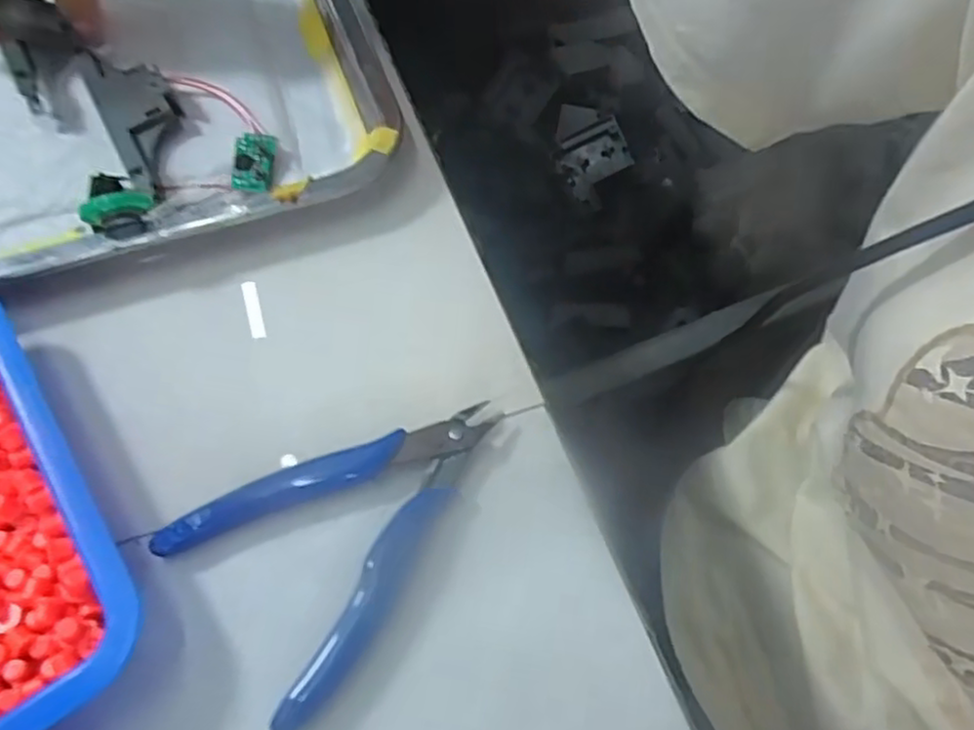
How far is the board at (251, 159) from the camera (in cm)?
32.3
